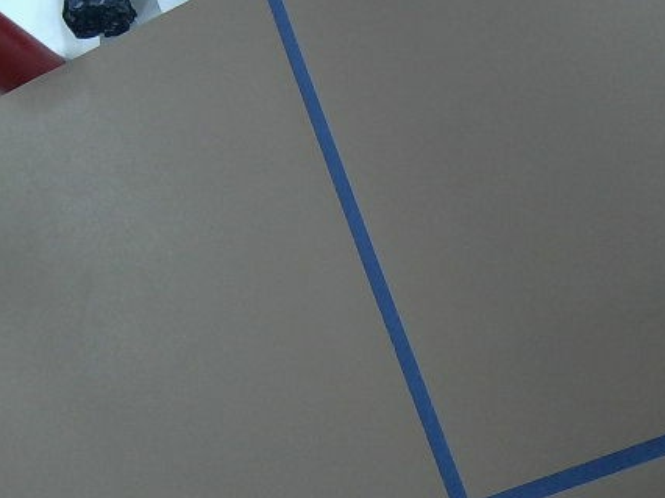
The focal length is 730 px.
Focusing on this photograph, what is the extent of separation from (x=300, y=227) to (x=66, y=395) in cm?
19.8

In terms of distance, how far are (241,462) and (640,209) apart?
285 mm

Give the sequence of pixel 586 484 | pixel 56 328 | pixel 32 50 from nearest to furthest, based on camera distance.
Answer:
1. pixel 586 484
2. pixel 56 328
3. pixel 32 50

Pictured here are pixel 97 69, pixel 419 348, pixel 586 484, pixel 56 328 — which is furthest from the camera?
pixel 97 69

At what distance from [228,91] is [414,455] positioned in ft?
0.908

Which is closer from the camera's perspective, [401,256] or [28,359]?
[401,256]

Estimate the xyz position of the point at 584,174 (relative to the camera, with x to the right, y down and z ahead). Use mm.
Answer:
(151, -45, 431)

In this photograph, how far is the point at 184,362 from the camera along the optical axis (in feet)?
1.569

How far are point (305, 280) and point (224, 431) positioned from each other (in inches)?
4.27

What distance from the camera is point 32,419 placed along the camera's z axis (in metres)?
0.501

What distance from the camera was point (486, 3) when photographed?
47.3 cm

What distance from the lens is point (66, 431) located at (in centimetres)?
49.2

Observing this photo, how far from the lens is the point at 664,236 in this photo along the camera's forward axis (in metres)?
0.411

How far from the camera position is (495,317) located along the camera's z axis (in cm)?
42.8

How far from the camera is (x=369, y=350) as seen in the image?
1.461 ft

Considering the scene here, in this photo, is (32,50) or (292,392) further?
(32,50)

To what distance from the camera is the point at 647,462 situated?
1.275 ft

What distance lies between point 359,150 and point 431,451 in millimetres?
195

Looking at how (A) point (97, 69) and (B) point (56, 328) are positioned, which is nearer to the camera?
(B) point (56, 328)

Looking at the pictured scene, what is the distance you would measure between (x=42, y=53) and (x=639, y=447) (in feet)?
1.862

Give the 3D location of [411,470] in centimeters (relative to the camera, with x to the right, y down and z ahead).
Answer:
(4.6, 13.0, 42.3)

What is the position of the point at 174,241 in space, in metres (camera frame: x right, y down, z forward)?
(-0.108, -0.005, 0.500)

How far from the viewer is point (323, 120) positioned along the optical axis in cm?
48.8
